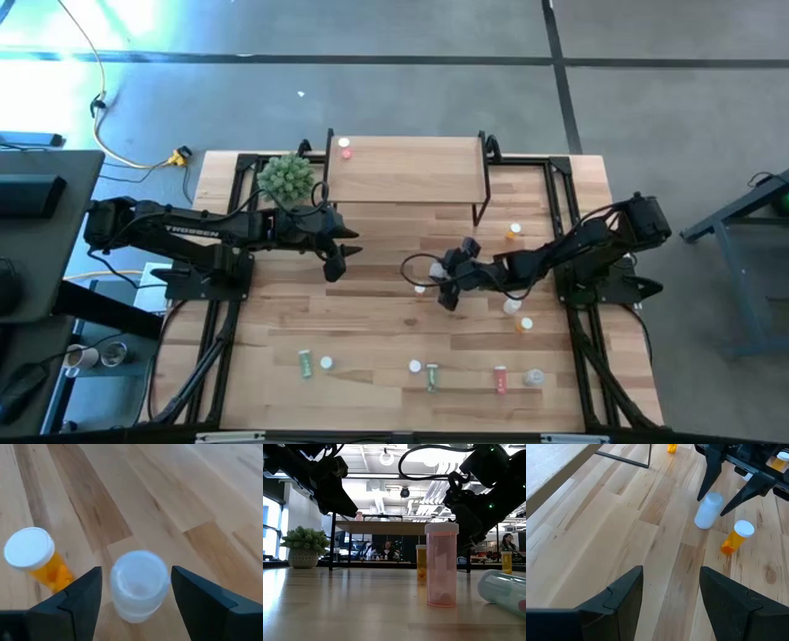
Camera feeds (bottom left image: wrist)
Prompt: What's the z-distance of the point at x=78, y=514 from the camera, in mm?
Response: 188mm

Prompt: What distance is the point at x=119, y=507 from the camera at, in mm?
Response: 195mm

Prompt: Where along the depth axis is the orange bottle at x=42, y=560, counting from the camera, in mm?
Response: 96mm

